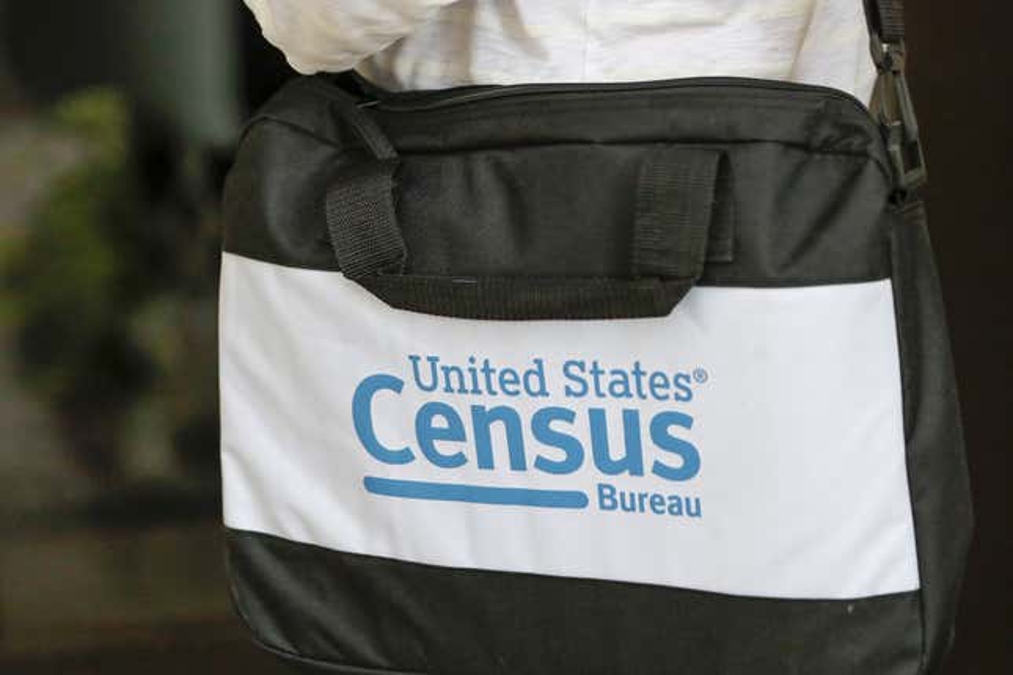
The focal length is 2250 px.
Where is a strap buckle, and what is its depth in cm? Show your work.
Location: (899, 116)
Opposite edges: (877, 35), (913, 190)
Size in pixels = sqrt((913 - 877)^2 + (190 - 35)^2) = 159 px
Physical size ≈ 8.9 cm
Distance = focal length * physical size / size in pixels = 2250 * 8.9 / 159 = 125.9 cm
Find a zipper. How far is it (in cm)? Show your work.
Location: (591, 91)
Opposite edges: (360, 105), (859, 101)
Size in pixels = sqrt((859 - 360)^2 + (105 - 101)^2) = 499 px
Physical size ≈ 28.5 cm
Distance = focal length * physical size / size in pixels = 2250 * 28.5 / 499 = 128.5 cm
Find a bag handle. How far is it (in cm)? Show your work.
Location: (652, 264)
Opposite edges: (332, 239), (731, 245)
Size in pixels = sqrt((731 - 332)^2 + (245 - 239)^2) = 399 px
Physical size ≈ 21.9 cm
Distance = focal length * physical size / size in pixels = 2250 * 21.9 / 399 = 123.5 cm
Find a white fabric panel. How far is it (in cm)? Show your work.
Location: (712, 353)
Opposite edges: (222, 410), (900, 462)
Size in pixels = sqrt((900 - 222)^2 + (462 - 410)^2) = 680 px
Physical size ≈ 37.7 cm
Distance = focal length * physical size / size in pixels = 2250 * 37.7 / 680 = 124.7 cm
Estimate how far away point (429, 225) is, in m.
1.287
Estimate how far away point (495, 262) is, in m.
1.269
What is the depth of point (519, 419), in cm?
126.6
